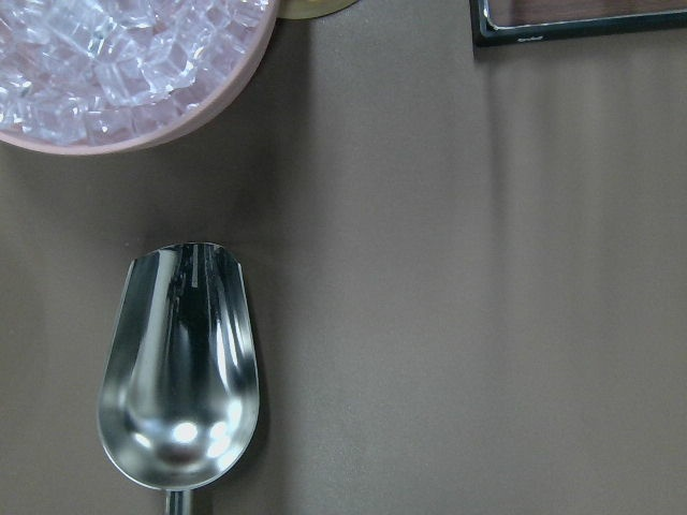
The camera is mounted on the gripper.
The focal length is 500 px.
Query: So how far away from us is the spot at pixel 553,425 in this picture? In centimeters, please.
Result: 33.4
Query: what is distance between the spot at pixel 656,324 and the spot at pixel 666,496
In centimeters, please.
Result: 11.8
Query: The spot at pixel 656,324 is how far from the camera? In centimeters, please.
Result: 33.0
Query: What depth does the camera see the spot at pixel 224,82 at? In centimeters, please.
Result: 23.3
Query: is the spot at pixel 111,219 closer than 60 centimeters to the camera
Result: Yep.
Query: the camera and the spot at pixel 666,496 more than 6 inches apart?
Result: Yep.
